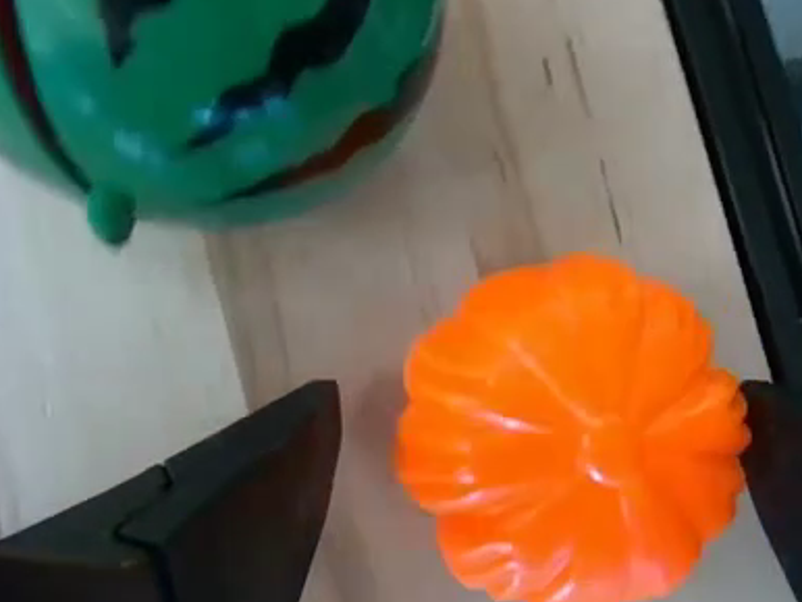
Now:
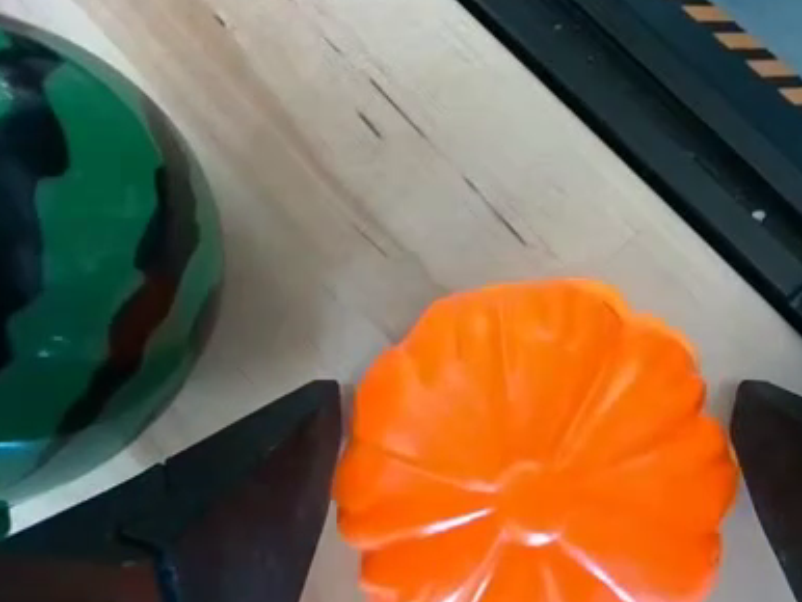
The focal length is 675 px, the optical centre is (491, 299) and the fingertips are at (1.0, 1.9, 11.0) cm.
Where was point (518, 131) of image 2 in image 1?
[659, 146]
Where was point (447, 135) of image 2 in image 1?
[604, 114]
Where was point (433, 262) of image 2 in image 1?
[542, 213]
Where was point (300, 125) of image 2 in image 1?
[491, 30]
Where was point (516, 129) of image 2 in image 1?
[658, 143]
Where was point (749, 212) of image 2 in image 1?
[797, 314]
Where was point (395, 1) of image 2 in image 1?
out of view
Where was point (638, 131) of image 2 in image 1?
[747, 200]
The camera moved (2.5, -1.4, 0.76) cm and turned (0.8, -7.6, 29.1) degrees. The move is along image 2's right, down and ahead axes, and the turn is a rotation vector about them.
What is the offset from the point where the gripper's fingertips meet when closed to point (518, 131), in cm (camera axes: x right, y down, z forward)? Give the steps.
Match in image 1: (659, 146)
Lens distortion: small
With the camera's turn undone = (659, 146) rotated by (-0.8, 7.6, -29.1) degrees = (655, 64)
Disparity in x = 655 - 518 = 137 px
Pixels from centre = 655 - 491 = 164 px
Depth = (focal length * move right - pixels from centre * move ahead) / disparity = (675 * 2.5 - 164 * 0.76) / 137 = (1687.5 - 124.64) / 137 = 1562.86 / 137 = 11.4 cm
Right of the camera = (x - centre x) * depth / focal length = (518 - 491) * 11.4 / 675 = 0.5 cm
Down from the camera = (y - centre y) * depth / focal length = (131 - 299) * 11.4 / 675 = -2.8 cm
Offset = (right, down, depth) - fingertips = (0.5, -2.8, 11.4) - (1.0, 1.9, 11.0) = (-0.5, -4.7, 0.4) cm
Is that point where the fingertips would close? no
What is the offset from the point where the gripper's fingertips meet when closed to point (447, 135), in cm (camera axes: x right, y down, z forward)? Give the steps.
Match in image 1: (604, 114)
Lens distortion: small
With the camera's turn undone = (604, 114) rotated by (-0.8, 7.6, -29.1) degrees = (589, 65)
Disparity in x = 589 - 447 = 142 px
Pixels from centre = 589 - 491 = 98 px
Depth = (focal length * move right - pixels from centre * move ahead) / disparity = (675 * 2.5 - 98 * 0.76) / 142 = (1687.5 - 74.48) / 142 = 1613.02 / 142 = 11.4 cm
Right of the camera = (x - centre x) * depth / focal length = (447 - 491) * 11.4 / 675 = -0.7 cm
Down from the camera = (y - centre y) * depth / focal length = (135 - 299) * 11.4 / 675 = -2.8 cm
Offset = (right, down, depth) - fingertips = (-0.7, -2.8, 11.4) - (1.0, 1.9, 11.0) = (-1.7, -4.7, 0.4) cm
Is that point where the fingertips would close? no
